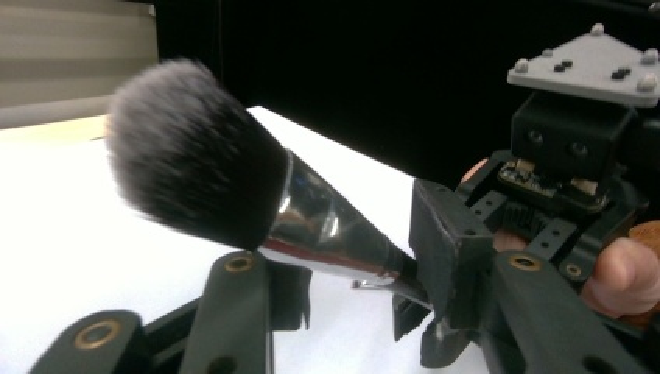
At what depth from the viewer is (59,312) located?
204 millimetres

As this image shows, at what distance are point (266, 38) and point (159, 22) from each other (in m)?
0.354

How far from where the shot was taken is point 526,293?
2.44 inches

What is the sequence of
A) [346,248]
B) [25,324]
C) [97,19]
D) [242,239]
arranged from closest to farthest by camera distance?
1. [242,239]
2. [346,248]
3. [25,324]
4. [97,19]

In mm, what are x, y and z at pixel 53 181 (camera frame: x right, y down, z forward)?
(-249, -5, 302)

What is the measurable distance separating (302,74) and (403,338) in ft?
3.369

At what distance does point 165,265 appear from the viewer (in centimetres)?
25.4

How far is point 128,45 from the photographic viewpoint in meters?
1.457

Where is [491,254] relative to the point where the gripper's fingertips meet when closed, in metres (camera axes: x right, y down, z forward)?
(0.027, 0.008, -0.036)

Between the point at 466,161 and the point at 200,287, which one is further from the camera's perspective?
the point at 466,161

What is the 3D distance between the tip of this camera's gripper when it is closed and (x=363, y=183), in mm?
333

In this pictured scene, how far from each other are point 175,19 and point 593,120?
1312 mm

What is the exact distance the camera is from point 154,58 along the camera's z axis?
1591mm

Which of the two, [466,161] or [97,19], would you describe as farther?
[97,19]

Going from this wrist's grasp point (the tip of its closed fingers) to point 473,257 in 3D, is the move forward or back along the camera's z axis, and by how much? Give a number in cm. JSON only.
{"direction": "back", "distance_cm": 3.7}

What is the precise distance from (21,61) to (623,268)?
5.423 ft

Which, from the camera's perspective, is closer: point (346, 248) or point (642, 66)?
point (346, 248)

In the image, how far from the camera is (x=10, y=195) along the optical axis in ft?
0.900

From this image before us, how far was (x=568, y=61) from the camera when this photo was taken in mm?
151

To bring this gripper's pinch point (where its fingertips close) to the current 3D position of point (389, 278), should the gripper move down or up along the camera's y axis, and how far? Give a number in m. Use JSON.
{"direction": "down", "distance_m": 0.022}

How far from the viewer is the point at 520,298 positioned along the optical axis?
61 mm

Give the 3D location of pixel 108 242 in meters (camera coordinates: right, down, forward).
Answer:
(-0.172, 0.043, 0.260)

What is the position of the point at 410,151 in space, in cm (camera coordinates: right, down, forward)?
(23.6, -10.5, 100.4)

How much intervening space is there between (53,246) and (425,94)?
34.30 inches

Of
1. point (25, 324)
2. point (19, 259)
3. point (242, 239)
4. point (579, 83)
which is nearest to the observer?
point (242, 239)

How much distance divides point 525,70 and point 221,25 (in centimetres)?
136.1

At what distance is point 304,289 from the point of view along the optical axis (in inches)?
3.15
